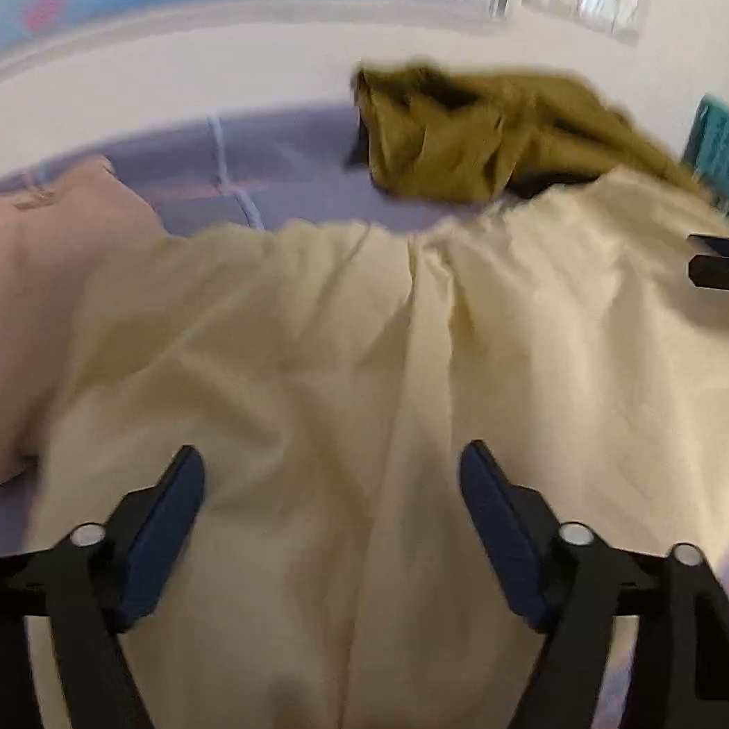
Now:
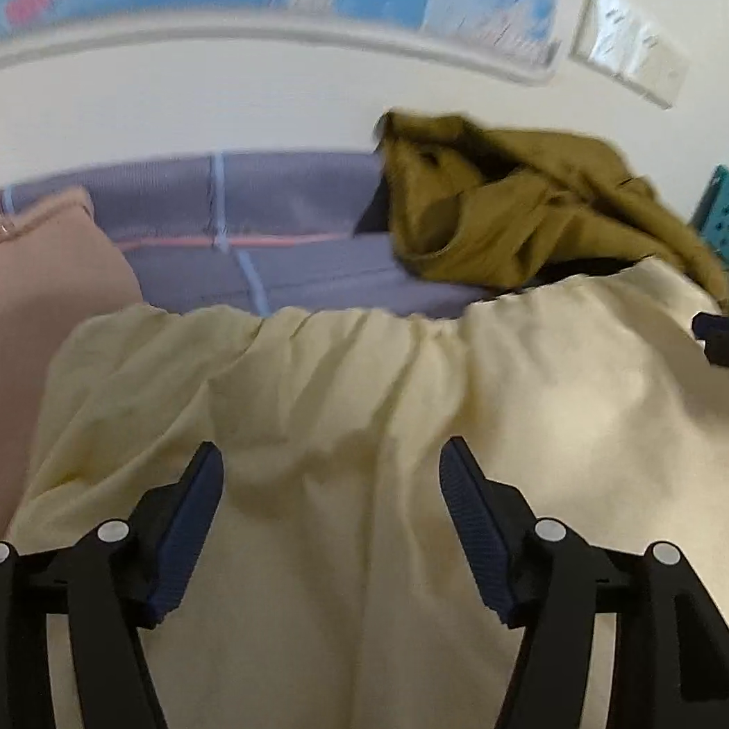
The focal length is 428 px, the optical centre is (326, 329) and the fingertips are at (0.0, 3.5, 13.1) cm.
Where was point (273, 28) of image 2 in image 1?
[250, 10]
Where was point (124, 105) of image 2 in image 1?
[132, 86]
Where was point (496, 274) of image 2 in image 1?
[464, 189]
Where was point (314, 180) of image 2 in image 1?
[302, 132]
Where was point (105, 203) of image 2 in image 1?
[124, 166]
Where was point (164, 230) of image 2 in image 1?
[177, 184]
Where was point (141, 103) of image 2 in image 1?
[146, 83]
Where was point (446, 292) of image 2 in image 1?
[422, 209]
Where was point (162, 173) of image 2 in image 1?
[170, 139]
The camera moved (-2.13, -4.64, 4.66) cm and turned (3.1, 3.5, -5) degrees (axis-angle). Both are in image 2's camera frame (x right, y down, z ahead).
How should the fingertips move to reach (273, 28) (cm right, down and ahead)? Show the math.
In image 1: (250, 10)
Lens distortion: too large to triangulate
Estimated depth ≈ 23.7 cm
Right of the camera ≈ -3.6 cm
Down from the camera ≈ -20.4 cm
Offset = (right, down, depth) - fingertips = (-3.6, -20.4, 23.7) - (0.0, 3.5, 13.1) = (-3.6, -23.9, 10.6) cm
Between the fingers? no
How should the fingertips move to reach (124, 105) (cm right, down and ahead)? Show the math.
In image 1: (132, 86)
Lens distortion: too large to triangulate
Estimated depth ≈ 24.3 cm
Right of the camera ≈ -14.0 cm
Down from the camera ≈ -15.5 cm
Offset = (right, down, depth) - fingertips = (-14.0, -15.5, 24.3) - (0.0, 3.5, 13.1) = (-14.0, -19.0, 11.2) cm
Between the fingers? no
